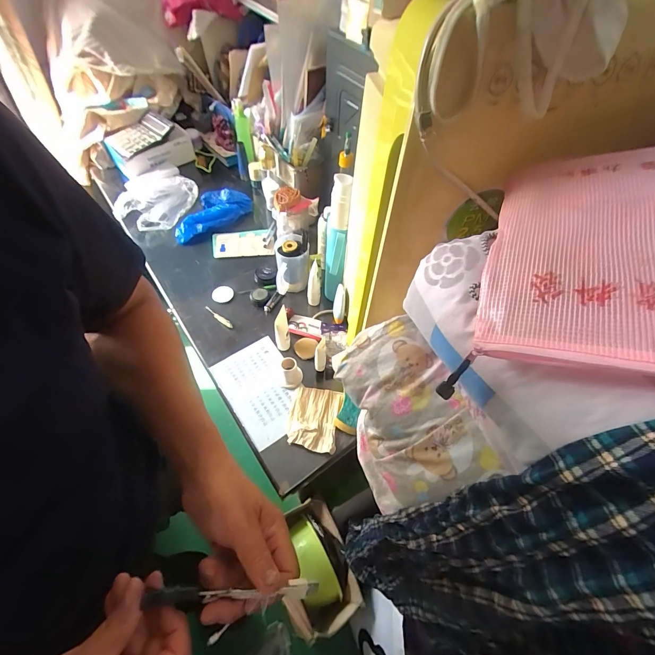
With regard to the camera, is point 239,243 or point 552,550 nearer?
point 552,550

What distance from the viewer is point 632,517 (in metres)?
0.183

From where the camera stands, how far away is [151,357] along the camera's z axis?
0.369m

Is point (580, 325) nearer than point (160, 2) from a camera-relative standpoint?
Yes

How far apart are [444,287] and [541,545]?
0.196m

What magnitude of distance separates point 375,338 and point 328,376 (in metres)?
0.310

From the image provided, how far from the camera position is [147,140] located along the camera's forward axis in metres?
1.054

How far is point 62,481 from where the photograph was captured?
249mm

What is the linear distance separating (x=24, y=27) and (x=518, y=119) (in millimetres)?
1534

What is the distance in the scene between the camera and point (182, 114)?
125.1 cm

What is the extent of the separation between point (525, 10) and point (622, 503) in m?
0.323

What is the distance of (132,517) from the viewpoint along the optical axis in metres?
0.356

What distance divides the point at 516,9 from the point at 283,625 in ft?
4.819

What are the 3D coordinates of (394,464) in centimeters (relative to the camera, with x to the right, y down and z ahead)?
(7.9, 16.1, 39.9)

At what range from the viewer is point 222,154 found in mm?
1192

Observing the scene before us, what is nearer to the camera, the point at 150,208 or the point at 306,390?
the point at 306,390

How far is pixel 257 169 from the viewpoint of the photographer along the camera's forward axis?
105.0 centimetres

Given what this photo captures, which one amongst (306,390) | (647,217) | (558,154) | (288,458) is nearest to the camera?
(647,217)

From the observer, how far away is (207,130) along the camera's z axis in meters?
1.249

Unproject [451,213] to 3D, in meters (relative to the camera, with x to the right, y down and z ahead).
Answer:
(0.148, -0.136, 0.403)

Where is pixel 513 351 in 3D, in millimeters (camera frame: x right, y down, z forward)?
(120, 15, 218)

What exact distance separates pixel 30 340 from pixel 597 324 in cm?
34.8

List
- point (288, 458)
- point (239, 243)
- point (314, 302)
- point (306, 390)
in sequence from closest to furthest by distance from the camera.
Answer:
point (288, 458) → point (306, 390) → point (314, 302) → point (239, 243)
